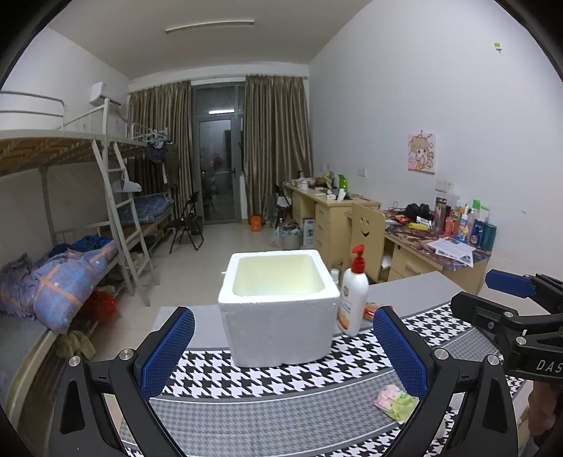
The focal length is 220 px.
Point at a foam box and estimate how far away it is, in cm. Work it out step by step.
Location: (278, 298)
Opposite edges: (220, 312), (337, 305)
Span in pixels = sqrt((337 - 220)^2 + (312 - 305)^2) = 117 px
Actual span: about 17.1 cm
Depth = focal length * actual span / span in pixels = 220 * 17.1 / 117 = 32.2 cm
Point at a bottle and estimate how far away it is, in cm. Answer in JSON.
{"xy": [354, 280], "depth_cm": 38.8}
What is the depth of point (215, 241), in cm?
308.9
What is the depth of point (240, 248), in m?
2.832
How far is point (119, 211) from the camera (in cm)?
256.9
